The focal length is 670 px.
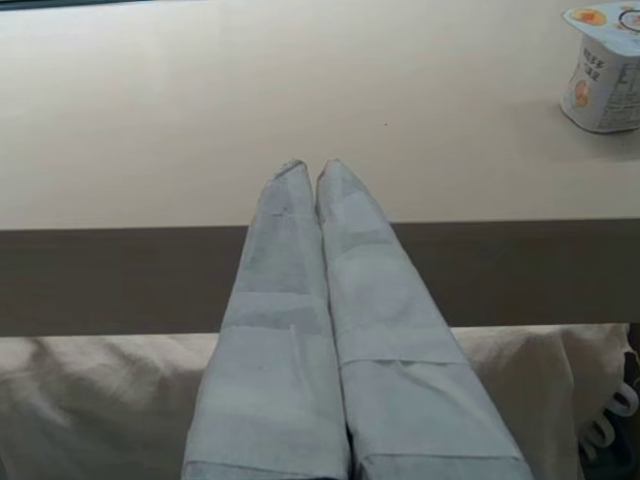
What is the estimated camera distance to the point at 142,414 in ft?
2.217

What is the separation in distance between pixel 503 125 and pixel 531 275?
99 mm

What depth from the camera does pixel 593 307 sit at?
1.424 ft

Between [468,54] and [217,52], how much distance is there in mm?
185

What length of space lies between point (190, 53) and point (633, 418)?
2.012ft

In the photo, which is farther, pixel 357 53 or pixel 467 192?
pixel 357 53

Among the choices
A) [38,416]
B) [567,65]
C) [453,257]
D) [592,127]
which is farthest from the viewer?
[38,416]

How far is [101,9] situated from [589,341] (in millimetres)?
551

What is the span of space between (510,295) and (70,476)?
518 millimetres

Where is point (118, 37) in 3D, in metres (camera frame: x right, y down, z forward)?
(-0.158, -0.158, 0.507)

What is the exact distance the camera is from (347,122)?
432 mm

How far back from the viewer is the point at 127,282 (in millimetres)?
379

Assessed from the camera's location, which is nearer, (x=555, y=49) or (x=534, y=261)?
(x=534, y=261)

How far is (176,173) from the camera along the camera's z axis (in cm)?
38.6

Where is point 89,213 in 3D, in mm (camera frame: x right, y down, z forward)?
(-127, -15, 357)

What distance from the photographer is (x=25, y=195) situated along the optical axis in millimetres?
366

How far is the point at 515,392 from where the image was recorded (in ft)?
2.229

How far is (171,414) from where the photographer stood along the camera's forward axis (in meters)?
0.676

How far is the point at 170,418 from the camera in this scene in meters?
0.678

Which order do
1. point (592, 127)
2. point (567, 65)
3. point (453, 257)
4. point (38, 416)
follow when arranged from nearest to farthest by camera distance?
point (453, 257) < point (592, 127) < point (567, 65) < point (38, 416)

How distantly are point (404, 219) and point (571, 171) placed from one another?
0.112m

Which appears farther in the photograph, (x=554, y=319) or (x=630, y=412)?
(x=630, y=412)

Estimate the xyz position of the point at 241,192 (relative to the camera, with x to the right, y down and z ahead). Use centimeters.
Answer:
(-4.5, -2.7, 37.6)
